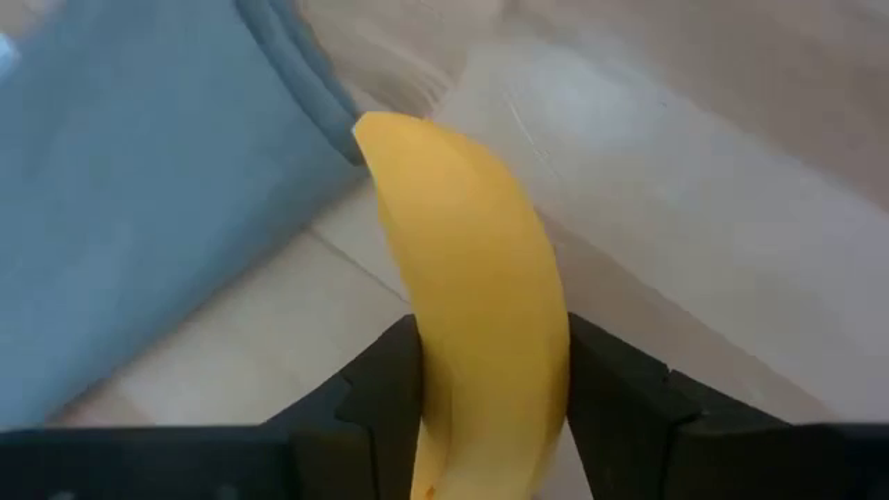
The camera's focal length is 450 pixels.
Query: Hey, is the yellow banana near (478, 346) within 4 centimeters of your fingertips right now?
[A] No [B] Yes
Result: B
